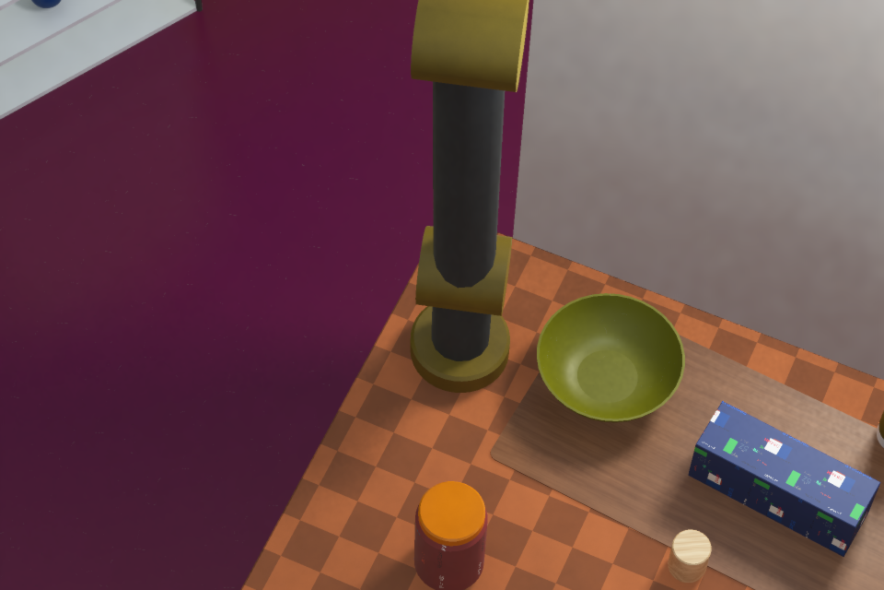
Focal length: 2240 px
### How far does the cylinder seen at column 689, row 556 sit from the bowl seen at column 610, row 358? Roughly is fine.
About 0.3 m

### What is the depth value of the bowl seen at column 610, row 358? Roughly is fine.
About 2.7 m

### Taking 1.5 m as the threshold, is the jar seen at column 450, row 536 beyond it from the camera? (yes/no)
Yes

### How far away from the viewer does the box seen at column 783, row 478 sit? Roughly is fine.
About 2.5 m

